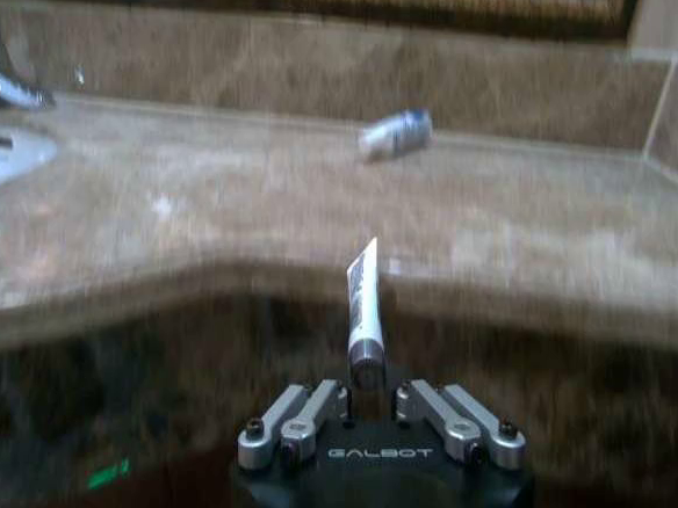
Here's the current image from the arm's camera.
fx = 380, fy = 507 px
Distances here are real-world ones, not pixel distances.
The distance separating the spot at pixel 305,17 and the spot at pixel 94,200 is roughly 395 mm.
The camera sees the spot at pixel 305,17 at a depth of 635 mm.
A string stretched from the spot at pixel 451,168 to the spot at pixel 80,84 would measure 692 mm.
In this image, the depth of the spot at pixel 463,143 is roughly 627 mm.
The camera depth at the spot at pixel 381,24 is 623 mm.
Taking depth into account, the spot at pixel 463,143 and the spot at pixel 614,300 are 343 mm apart.
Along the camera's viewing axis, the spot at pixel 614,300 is 333 mm out.
